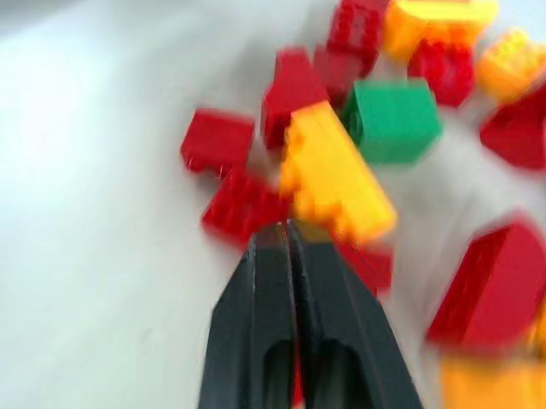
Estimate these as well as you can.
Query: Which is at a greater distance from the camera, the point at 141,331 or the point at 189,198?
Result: The point at 189,198.
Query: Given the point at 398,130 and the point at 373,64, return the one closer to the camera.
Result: The point at 398,130.
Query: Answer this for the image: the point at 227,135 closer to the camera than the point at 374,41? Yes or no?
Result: yes
